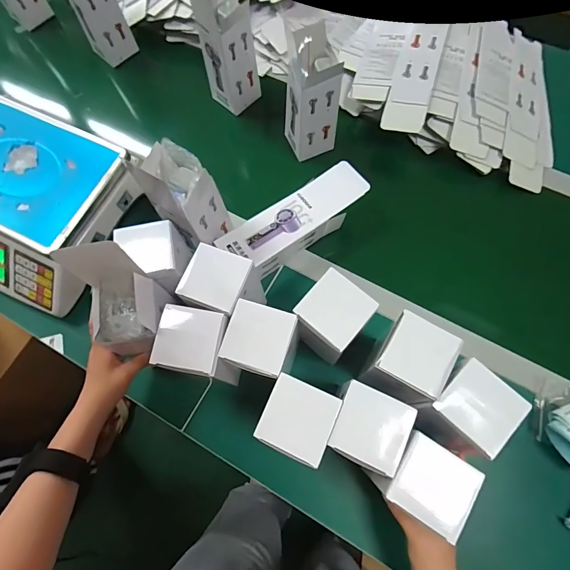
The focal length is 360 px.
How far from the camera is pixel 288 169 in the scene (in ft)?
2.996

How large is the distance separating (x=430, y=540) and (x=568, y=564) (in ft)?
0.824

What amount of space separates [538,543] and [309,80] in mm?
711

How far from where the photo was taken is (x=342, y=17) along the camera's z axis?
0.714 m

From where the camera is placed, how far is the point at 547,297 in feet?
2.048

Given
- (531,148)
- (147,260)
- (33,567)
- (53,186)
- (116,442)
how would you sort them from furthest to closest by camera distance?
(116,442) > (531,148) > (53,186) > (147,260) > (33,567)

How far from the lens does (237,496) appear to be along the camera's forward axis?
994 mm

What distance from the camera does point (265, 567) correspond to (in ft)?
1.794

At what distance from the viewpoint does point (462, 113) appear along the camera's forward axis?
0.624 meters

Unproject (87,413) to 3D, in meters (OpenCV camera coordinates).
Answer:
(-0.232, 0.151, 0.426)

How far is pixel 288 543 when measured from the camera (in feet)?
2.761

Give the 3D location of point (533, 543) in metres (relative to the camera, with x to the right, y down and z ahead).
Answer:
(0.338, 0.352, 0.494)

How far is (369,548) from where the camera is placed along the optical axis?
0.478 m

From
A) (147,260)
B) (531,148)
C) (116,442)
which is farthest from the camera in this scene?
(116,442)

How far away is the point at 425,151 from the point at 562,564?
64.8 cm

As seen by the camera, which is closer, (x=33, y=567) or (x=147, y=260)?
(x=33, y=567)

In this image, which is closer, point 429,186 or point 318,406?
point 318,406

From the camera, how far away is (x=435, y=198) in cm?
70.3

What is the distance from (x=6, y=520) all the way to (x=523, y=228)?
2.671ft

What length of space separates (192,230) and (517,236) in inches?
22.30

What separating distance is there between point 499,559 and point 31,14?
1322 mm

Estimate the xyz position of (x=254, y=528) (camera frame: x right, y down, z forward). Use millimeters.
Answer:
(-55, 442, 659)

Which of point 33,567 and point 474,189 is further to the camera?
point 474,189
